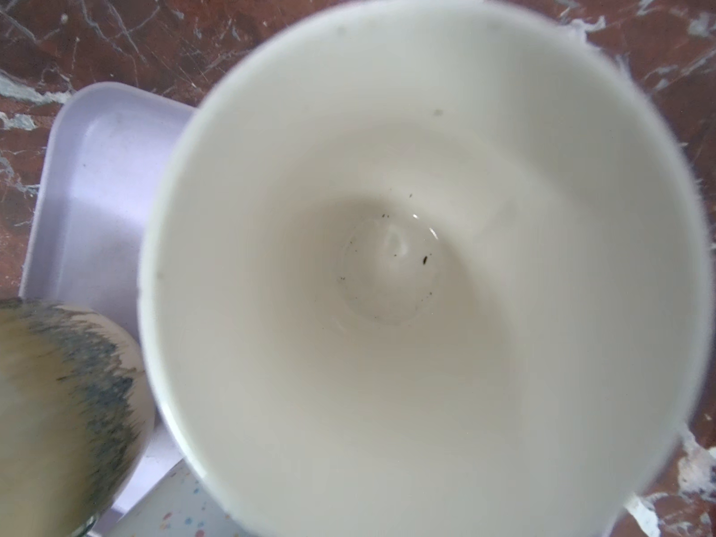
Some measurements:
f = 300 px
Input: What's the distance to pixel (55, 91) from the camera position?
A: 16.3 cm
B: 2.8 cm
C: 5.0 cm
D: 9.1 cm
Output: A
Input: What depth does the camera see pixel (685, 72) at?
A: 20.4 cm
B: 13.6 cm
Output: B
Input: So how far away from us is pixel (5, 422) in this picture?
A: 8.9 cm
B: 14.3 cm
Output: A
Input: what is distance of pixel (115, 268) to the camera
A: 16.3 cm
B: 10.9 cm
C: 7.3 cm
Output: A
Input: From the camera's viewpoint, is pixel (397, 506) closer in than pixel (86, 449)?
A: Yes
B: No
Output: A
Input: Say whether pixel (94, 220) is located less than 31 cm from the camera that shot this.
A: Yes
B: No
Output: A
